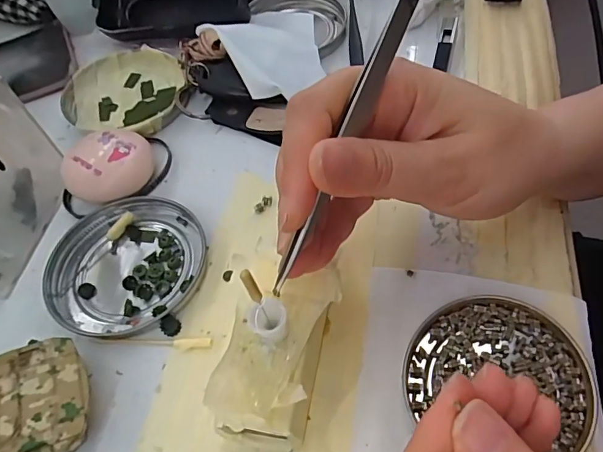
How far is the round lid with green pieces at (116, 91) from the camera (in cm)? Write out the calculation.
Endpoints: (63, 90), (184, 90)
Real size: about 8.1 cm
Size in pixels = 184 - 63 = 121 px
Focal length: about 460 px
Depth = focal length * real size / size in pixels = 460 * 8.1 / 121 = 30.8 cm
